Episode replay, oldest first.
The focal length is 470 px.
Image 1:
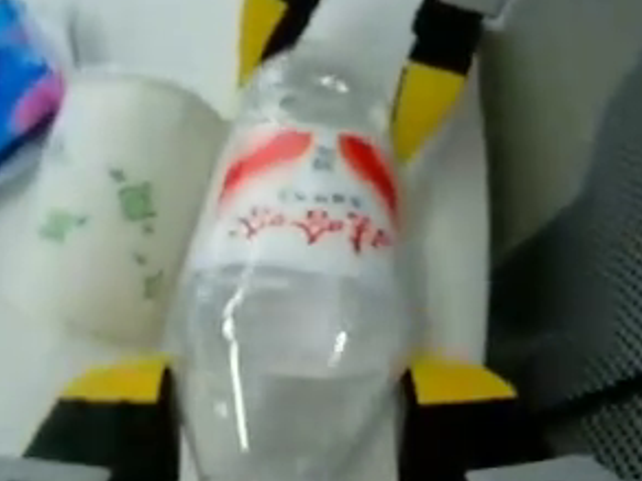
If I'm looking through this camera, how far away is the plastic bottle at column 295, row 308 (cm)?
About 9.3cm from the camera.
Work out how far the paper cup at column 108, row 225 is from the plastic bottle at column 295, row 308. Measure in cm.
Just about 6.9cm.
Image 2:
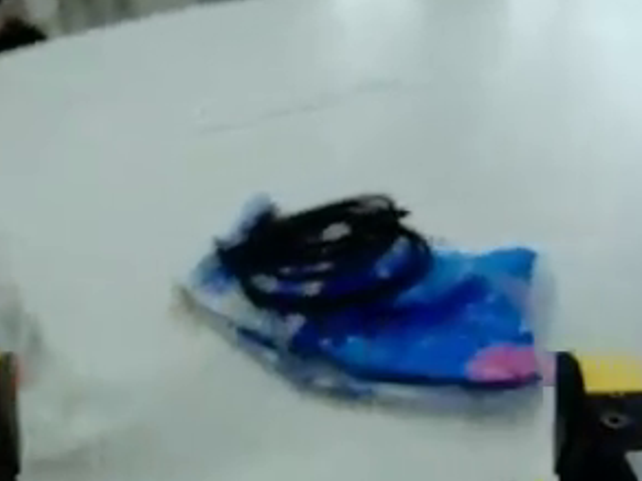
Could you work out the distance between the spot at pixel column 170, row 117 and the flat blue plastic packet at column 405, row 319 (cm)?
Close to 36.6cm.
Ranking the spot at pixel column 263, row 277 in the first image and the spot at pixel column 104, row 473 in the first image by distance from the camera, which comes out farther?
The spot at pixel column 263, row 277 in the first image, it's more distant.
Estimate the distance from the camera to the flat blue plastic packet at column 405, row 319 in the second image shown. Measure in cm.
Maybe 24.5cm.
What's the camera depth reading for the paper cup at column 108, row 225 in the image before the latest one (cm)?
12.8cm.
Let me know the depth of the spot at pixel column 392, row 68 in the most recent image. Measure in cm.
Somewhere near 58.7cm.
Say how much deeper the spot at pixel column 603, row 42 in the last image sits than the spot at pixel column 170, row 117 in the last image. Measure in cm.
The spot at pixel column 603, row 42 in the last image is 23.8cm farther back.
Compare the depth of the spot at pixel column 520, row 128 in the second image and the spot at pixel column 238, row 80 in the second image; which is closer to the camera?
The spot at pixel column 520, row 128 in the second image is closer to the camera.
